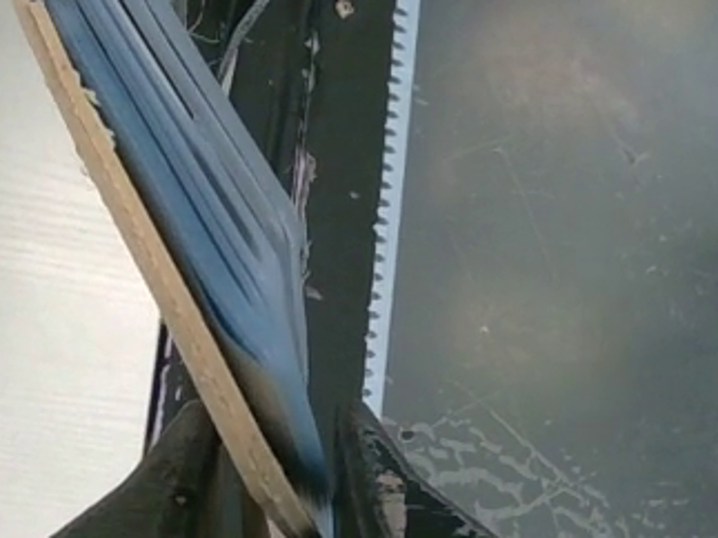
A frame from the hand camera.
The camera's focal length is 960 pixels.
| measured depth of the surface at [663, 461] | 0.628 m. |
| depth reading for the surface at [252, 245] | 0.123 m. |
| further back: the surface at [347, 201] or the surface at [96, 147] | The surface at [347, 201]. |
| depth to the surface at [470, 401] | 0.562 m. |
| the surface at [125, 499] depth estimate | 0.100 m. |
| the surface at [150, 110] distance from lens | 0.118 m. |
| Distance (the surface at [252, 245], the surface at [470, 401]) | 0.452 m. |
